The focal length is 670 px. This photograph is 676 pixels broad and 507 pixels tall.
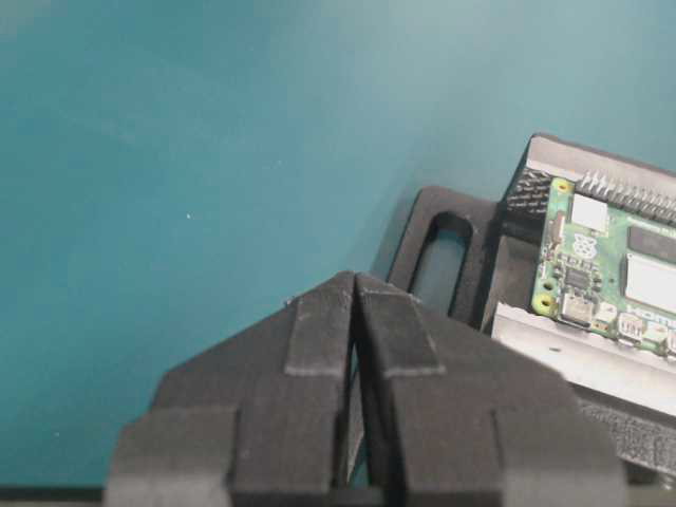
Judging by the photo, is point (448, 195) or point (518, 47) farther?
point (518, 47)

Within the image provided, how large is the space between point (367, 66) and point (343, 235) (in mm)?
105

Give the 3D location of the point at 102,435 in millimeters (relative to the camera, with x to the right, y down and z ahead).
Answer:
(-43, 36, 128)

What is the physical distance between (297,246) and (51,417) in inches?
6.85

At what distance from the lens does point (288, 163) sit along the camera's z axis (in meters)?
0.28

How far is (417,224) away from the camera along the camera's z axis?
0.26 metres

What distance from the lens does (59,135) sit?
282 millimetres

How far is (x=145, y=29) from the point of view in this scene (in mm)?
329

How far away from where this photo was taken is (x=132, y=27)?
329 mm

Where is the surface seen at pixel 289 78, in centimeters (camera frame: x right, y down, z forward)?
(-1.7, -8.1, 31.7)

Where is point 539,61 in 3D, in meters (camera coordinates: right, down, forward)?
(0.109, -0.096, 0.342)

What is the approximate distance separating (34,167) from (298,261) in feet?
0.38

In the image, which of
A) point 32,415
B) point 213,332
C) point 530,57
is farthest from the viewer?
point 530,57

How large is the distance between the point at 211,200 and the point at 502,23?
0.19 metres

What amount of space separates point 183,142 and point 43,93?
0.225ft

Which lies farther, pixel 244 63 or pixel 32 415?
pixel 244 63

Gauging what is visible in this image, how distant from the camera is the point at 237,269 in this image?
251 millimetres

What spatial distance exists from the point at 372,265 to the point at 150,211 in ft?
0.29

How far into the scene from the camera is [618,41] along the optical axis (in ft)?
1.18

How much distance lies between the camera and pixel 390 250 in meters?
0.26

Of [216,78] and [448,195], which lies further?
[216,78]

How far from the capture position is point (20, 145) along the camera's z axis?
0.28 metres

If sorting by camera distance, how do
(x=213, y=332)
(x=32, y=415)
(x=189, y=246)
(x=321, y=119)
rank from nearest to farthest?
(x=32, y=415) → (x=213, y=332) → (x=189, y=246) → (x=321, y=119)
